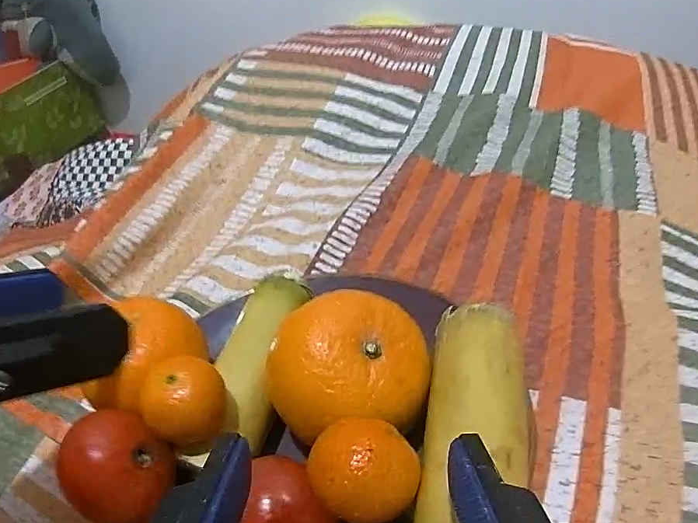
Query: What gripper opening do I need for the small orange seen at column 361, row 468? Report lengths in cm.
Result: 3.3 centimeters
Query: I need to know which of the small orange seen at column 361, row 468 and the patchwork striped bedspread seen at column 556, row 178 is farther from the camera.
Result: The patchwork striped bedspread
